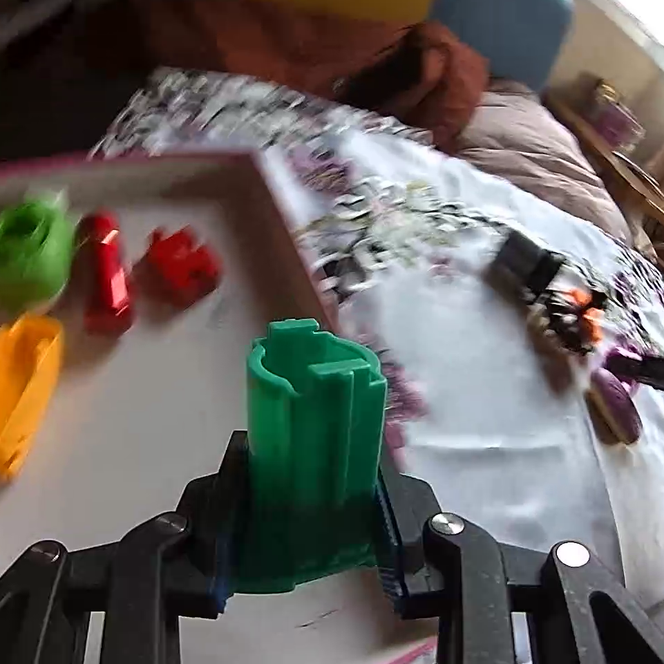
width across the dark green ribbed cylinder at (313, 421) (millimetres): 27
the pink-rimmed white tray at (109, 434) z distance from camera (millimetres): 165
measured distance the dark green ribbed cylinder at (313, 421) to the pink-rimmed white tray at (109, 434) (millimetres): 126
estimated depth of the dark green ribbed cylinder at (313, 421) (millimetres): 77
